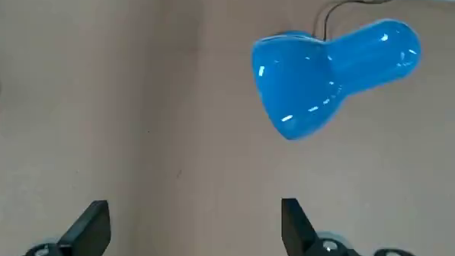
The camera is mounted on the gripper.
Operator: I need to point straight at the blue lamp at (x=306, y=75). How much left/right, how much up/down?
Robot: Move 8.8 cm to the right and 6.2 cm up to align with the blue lamp.
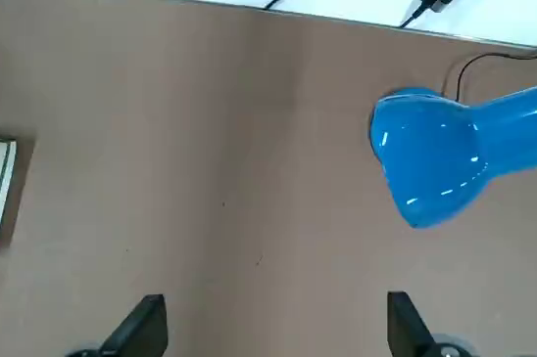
Operator: I need to point straight at the blue lamp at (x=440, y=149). How much left/right, how much up/down?
Robot: Move 10.3 cm to the right and 5.2 cm up to align with the blue lamp.
